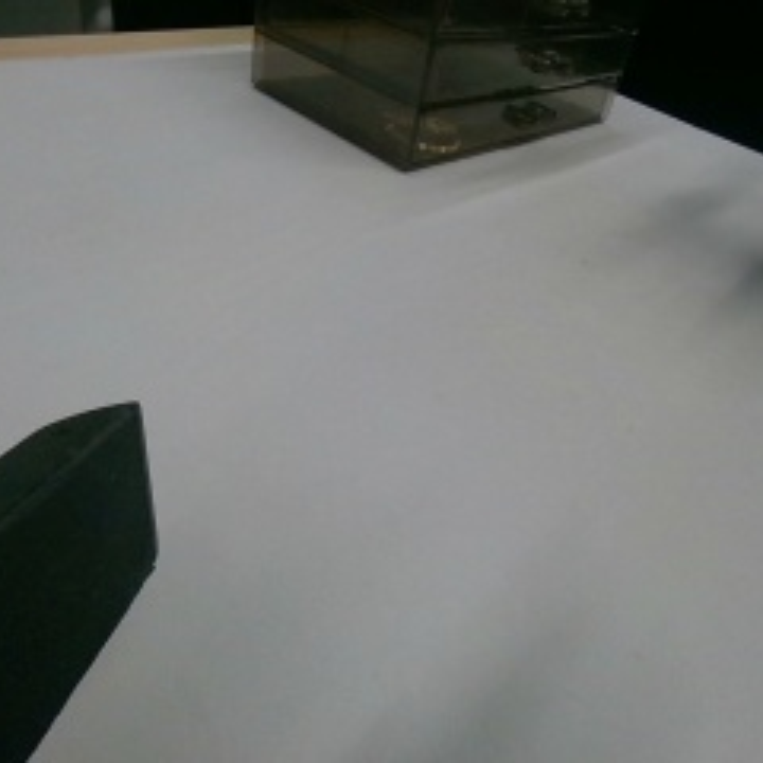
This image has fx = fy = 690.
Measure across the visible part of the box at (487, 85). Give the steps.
Real size ≈ 25.0 cm
Edges: (255, 85), (615, 85)
Size in the image = 615 - 255 = 360 px
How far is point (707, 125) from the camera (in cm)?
61.1
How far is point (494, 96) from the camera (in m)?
0.40
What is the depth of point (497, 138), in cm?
42.5
